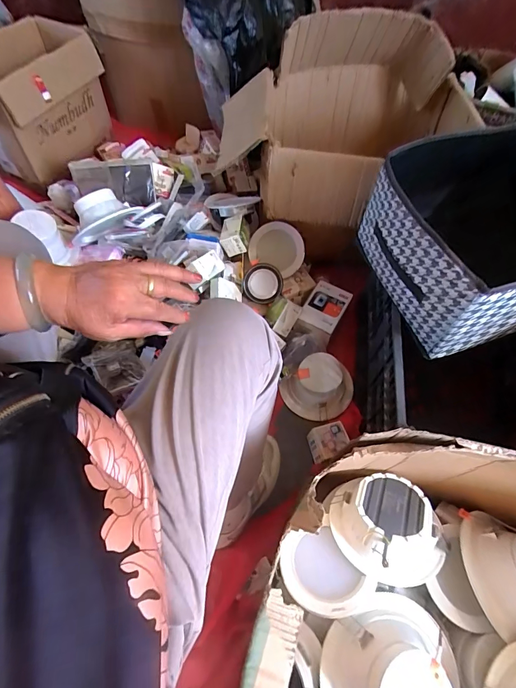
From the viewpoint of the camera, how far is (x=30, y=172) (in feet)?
3.761

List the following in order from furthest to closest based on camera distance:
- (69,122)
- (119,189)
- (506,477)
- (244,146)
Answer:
1. (69,122)
2. (119,189)
3. (244,146)
4. (506,477)

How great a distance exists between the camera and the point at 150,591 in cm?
20.8

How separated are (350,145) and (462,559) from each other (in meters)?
1.050

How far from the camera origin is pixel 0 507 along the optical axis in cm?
17.6

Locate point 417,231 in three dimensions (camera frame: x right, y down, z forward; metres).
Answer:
(0.223, -0.157, 0.513)

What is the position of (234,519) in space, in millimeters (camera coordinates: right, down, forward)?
(-41, 301, 630)

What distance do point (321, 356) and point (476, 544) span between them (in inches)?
16.72

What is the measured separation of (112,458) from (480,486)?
53.2cm

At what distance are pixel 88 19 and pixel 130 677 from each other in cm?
167.3

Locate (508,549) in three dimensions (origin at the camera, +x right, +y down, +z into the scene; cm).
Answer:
(36.8, 30.2, 53.9)

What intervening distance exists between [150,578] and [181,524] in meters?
0.141

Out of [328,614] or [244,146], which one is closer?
[328,614]

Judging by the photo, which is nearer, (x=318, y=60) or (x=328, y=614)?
(x=328, y=614)

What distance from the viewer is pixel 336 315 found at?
0.881 metres

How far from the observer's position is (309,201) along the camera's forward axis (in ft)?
2.574

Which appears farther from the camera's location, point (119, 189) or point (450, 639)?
point (119, 189)

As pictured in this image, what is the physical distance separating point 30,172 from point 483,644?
1.539 meters

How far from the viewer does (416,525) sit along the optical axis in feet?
1.722

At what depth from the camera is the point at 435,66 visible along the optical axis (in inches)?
32.45

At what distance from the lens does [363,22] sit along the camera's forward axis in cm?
77.8

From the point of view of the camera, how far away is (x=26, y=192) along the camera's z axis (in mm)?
1142

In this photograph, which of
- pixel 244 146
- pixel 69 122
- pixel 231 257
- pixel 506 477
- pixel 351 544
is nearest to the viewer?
pixel 506 477
